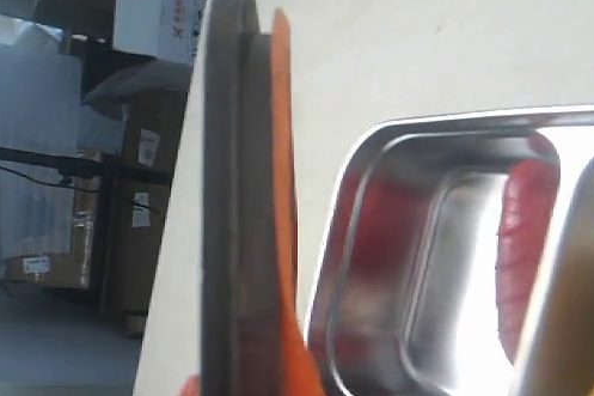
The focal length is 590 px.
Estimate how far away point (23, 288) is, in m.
2.23
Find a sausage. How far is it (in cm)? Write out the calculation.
Pixel: (534, 178)
Opposite edges: (498, 319), (538, 160)
Size in pixels = √((538 - 498)² + (319 - 160)²) = 164 px
Physical size ≈ 7.1 cm
Distance from the camera = focal length × physical size / size in pixels = 590 × 7.1 / 164 = 25.5 cm
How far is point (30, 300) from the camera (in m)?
2.24
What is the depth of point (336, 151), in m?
0.45
